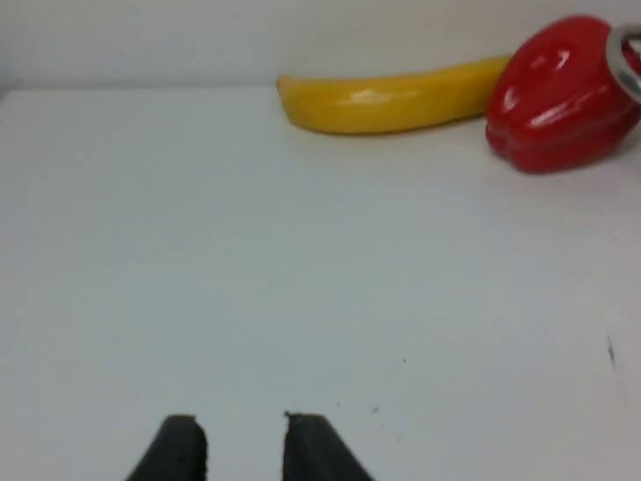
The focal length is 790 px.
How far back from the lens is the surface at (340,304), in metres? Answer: Close to 0.405 metres.
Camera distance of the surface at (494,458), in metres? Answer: Its depth is about 0.333 metres.
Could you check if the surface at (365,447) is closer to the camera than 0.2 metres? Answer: No.
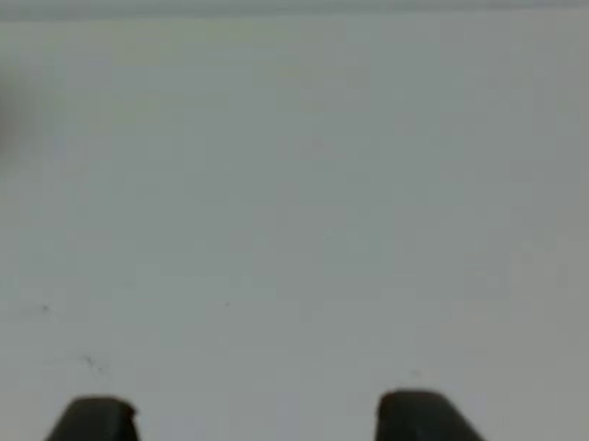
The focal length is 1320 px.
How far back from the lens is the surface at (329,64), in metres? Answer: Close to 0.559 metres.
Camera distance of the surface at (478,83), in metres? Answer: Its depth is about 0.541 metres.
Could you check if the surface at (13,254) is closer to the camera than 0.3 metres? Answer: No.
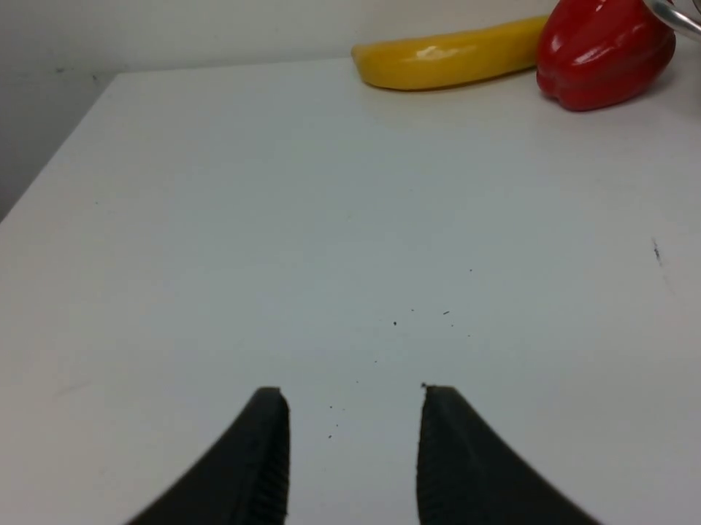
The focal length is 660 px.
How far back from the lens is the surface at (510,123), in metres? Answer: Close to 0.446 metres.
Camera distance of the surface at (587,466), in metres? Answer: Its depth is about 0.249 metres.
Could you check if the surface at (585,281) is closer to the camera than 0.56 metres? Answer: Yes.
